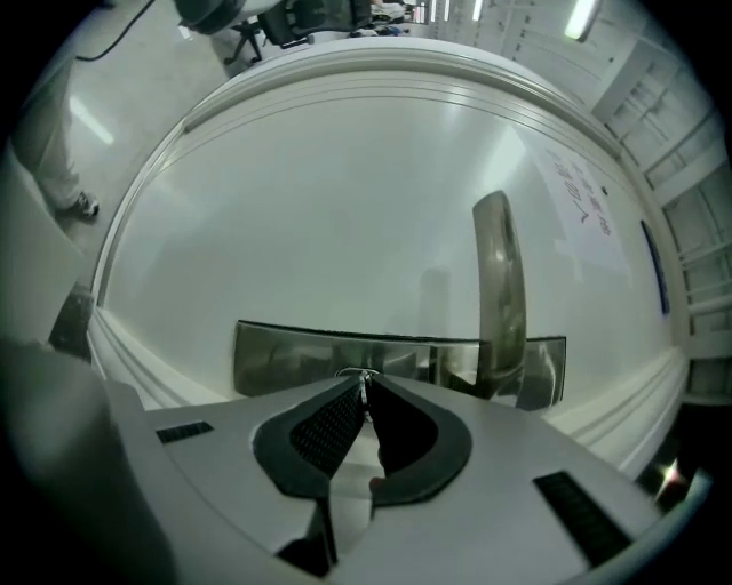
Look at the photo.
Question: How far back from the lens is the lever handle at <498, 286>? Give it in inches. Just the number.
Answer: 3.0

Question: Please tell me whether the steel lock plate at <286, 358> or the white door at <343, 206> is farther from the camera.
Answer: white door

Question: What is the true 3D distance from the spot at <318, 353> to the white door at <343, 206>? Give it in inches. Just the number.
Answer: 5.7

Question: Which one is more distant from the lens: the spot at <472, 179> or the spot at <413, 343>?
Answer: spot at <472, 179>

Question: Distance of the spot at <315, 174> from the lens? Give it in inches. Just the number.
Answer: 7.1

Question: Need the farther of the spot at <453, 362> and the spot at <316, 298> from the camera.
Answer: spot at <316, 298>

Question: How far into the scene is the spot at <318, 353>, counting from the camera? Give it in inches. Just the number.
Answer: 5.2

